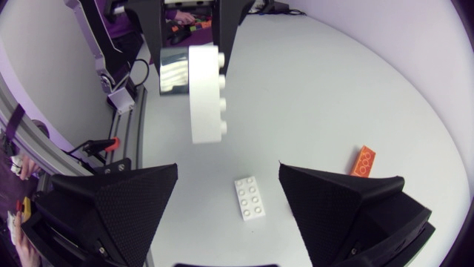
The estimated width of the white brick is 3.4 centimeters.
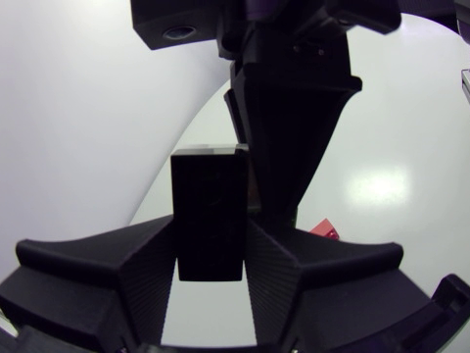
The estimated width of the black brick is 2.9 centimeters.
